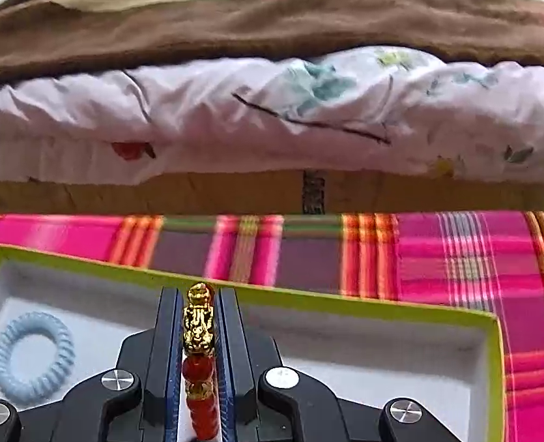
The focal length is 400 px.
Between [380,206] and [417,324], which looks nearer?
[417,324]

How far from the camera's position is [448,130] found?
0.428 meters

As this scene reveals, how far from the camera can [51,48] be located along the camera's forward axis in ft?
1.807

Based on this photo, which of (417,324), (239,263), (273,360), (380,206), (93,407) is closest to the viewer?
(93,407)

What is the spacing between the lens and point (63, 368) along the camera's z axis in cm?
18.0

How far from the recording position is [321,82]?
447 millimetres

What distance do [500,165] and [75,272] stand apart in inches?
18.59

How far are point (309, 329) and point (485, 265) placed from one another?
0.375ft

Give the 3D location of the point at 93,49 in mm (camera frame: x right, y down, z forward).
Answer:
(-268, -266, 535)

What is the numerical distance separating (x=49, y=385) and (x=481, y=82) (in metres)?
0.509

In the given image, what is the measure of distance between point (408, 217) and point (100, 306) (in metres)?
0.188

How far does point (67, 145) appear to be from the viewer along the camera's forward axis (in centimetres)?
52.4

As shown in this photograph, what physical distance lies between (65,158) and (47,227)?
1.095 ft

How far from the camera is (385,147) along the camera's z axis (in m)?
0.445

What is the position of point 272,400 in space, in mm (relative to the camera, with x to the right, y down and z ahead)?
(1, 37, 78)

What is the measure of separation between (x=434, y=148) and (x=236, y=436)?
44.0 cm

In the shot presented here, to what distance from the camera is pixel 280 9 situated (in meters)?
0.584

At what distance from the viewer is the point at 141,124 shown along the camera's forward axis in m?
0.481

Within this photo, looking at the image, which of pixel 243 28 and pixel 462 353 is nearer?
pixel 462 353

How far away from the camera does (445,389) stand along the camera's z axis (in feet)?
0.549

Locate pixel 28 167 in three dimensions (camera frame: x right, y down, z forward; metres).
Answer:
(-0.380, -0.083, 0.545)

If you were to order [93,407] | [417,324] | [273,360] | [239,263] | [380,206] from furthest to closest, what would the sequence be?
[380,206] → [239,263] → [417,324] → [273,360] → [93,407]

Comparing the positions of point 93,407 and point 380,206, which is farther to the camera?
point 380,206
